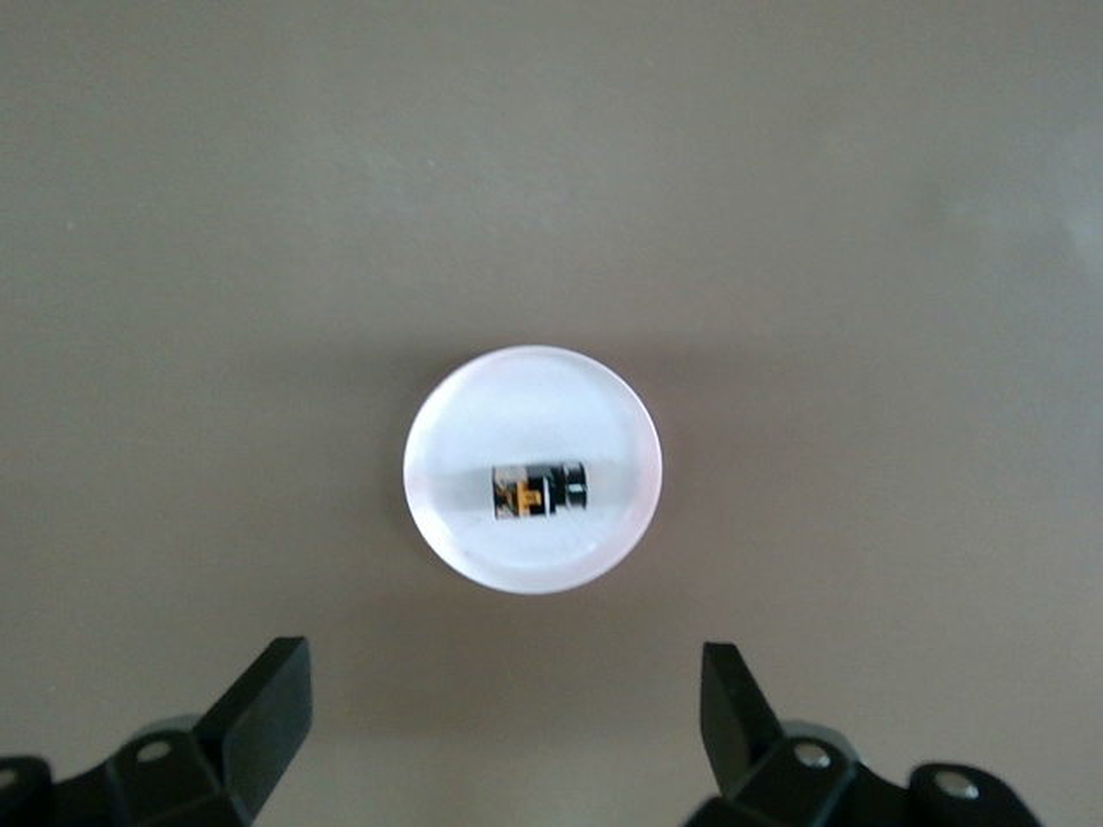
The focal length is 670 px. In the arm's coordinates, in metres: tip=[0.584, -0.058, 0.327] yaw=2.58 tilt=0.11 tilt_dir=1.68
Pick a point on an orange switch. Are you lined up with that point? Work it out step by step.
Orange switch: pixel (538, 491)
Spot straight below the gripper: (506, 410)
Error right in the picture ~ 0.021 m
Error up in the picture ~ -0.052 m
Picture right, in the arm's axes = (cos(yaw), sin(yaw)) = (cos(2.58), sin(2.58)) = (-0.846, 0.533)
Picture up, in the arm's axes = (-sin(yaw), cos(yaw)) = (-0.533, -0.846)
Move = error right * picture right + error up * picture up = 0.021 * (-0.846, 0.533) + (-0.052) * (-0.533, -0.846) = (0.010, 0.055) m
Target = tip + move = (0.584, -0.058) + (0.010, 0.055) = (0.594, -0.003) m
Length of the move = sqrt(0.010**2 + 0.055**2) = 0.056 m
Lined up (within 0.02 m)? 0.056 >= 0.02, so no
